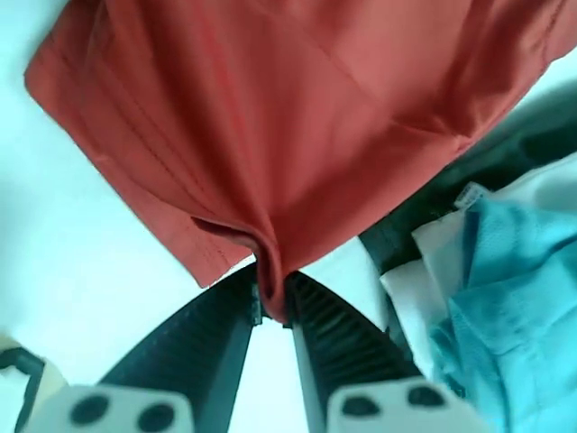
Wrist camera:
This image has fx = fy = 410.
point (484,43) depth - 0.163 m.
point (160,263) camera range - 0.176 m.
point (77,350) depth - 0.180 m.
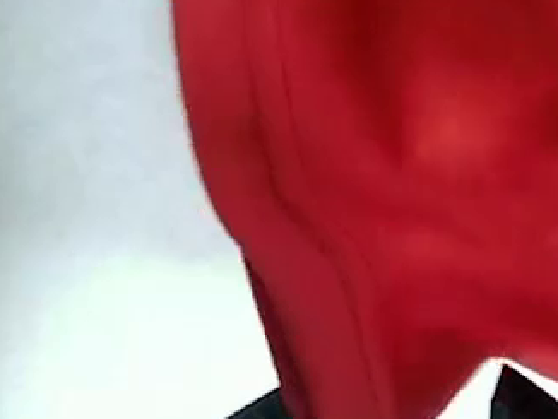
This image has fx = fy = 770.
point (473,218) depth - 0.131 m.
point (45,411) camera range - 0.159 m.
point (38,103) depth - 0.139 m.
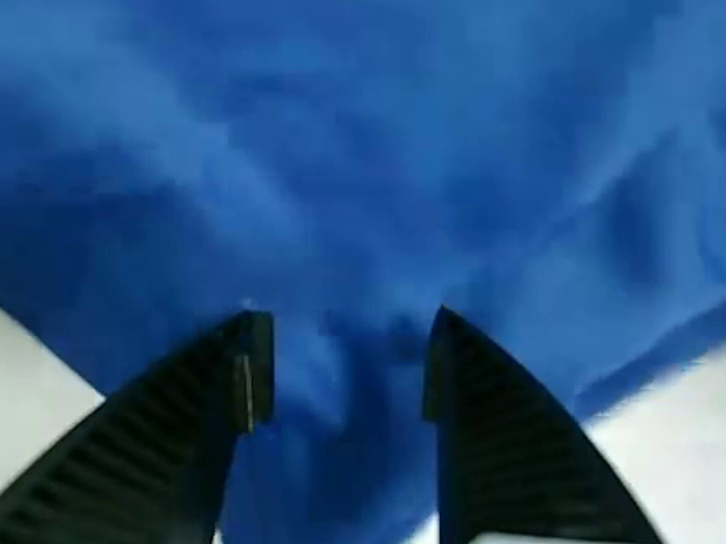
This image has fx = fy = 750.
point (683,498) depth - 0.184 m.
point (343,453) camera range - 0.146 m.
point (495,513) depth - 0.088 m.
